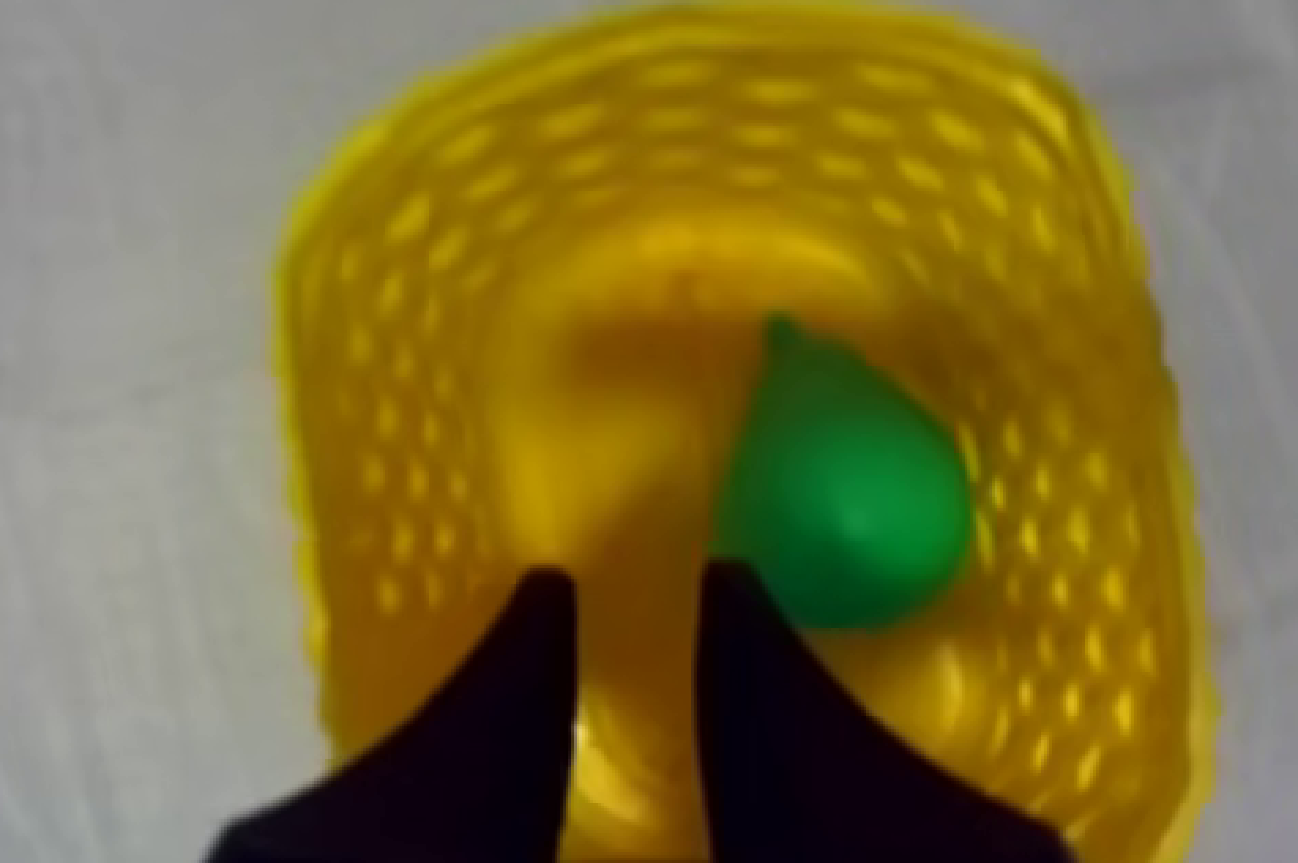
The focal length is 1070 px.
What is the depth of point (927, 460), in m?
0.24
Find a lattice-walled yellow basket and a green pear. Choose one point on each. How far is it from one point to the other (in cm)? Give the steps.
Lattice-walled yellow basket: at (389, 252), depth ~ 22.8 cm
Green pear: at (837, 498), depth ~ 24.3 cm
Gap across the image ~ 11.5 cm
Depth gap = 24.3 - 22.8 = 1.5 cm
Straight-line distance = sqrt(gap across the image**2 + depth gap**2) = sqrt(11.5**2 + 1.5**2) = 11.6 cm
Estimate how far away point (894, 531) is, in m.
0.24
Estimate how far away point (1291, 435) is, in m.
0.30
